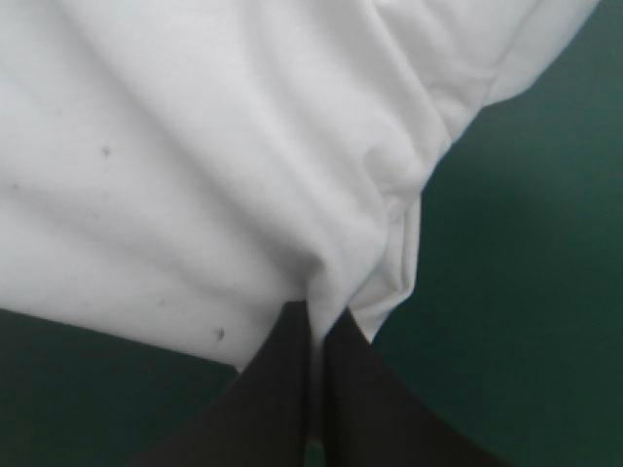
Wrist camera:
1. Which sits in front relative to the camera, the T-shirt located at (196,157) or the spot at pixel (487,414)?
The T-shirt located at (196,157) is nearer the lens.
